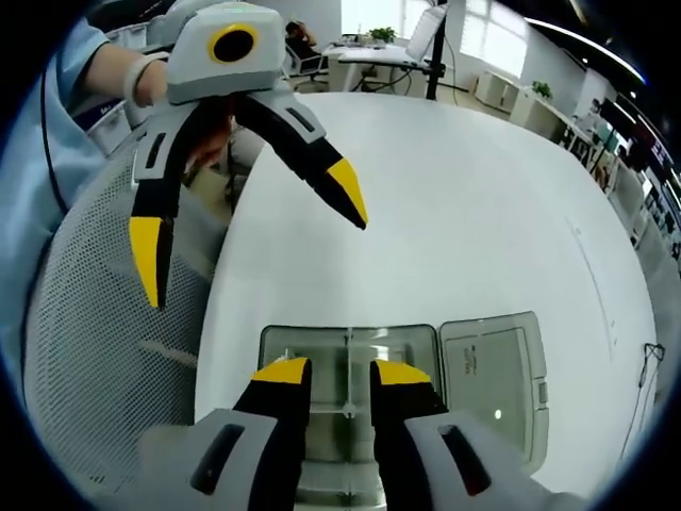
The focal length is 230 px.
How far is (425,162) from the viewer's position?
303mm

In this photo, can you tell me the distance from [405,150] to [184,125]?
31.6 cm

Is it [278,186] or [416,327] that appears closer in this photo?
[416,327]

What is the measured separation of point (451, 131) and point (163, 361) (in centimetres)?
60.3

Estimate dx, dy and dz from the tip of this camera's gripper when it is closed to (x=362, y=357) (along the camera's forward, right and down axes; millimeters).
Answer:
(39, 13, 14)

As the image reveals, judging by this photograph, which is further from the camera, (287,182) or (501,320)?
(287,182)

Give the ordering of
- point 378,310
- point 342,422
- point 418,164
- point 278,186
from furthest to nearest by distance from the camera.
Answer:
1. point 418,164
2. point 278,186
3. point 378,310
4. point 342,422

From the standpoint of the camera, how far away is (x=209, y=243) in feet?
0.721

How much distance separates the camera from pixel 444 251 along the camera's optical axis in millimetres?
218

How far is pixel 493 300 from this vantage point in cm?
18.7

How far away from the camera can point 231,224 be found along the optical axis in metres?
0.241

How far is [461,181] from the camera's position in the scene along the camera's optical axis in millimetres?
282

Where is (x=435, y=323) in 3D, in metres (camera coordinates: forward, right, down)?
(0.179, 0.082, 0.055)

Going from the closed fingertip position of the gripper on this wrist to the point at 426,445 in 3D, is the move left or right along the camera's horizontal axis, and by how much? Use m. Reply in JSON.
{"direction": "right", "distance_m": 0.020}

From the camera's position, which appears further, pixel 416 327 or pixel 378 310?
pixel 378 310

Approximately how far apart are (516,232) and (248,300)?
33.1 centimetres

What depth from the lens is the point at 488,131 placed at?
0.409 meters

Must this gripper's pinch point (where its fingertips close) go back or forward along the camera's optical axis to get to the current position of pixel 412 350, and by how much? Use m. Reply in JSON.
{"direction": "forward", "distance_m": 0.040}

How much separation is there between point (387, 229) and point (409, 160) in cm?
14.7

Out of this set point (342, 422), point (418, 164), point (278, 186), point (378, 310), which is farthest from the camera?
point (418, 164)

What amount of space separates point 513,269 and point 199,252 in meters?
0.352

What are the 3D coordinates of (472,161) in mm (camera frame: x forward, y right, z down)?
(317, 229, -172)

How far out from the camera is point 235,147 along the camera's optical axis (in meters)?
0.800

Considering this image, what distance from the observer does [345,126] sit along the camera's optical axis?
36.4 centimetres

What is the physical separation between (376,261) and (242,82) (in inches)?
7.30

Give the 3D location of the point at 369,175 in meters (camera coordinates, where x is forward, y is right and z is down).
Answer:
(0.281, 0.038, -0.112)

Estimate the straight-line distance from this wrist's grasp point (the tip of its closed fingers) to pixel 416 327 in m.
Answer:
0.051
